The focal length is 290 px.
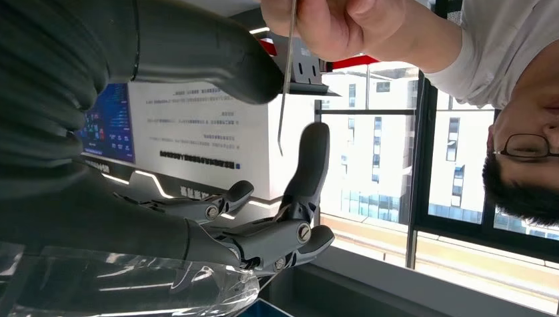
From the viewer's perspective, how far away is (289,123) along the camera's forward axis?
3568 mm

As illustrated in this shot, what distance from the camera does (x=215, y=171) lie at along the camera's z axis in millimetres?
3855

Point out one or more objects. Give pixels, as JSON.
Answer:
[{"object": "ID card", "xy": [285, 98]}]

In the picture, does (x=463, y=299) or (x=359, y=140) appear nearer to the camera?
(x=463, y=299)

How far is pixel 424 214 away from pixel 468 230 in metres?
0.45

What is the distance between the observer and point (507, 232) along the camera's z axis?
2.84 m

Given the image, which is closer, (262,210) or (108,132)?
(262,210)

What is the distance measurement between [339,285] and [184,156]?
2.76 metres

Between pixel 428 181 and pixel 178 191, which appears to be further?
pixel 178 191

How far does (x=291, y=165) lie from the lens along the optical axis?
12.023 feet

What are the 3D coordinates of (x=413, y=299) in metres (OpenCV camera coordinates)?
(1.399, 1.480, 2.962)

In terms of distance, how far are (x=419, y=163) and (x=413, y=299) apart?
145.1cm

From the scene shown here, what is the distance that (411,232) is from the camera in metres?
3.37

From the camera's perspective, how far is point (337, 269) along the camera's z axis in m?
3.53

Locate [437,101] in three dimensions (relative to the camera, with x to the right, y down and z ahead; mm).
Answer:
(1728, -618, 3123)

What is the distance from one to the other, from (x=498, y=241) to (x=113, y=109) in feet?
20.39

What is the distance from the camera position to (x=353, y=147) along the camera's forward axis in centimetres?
394.1

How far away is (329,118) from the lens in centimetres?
410.7
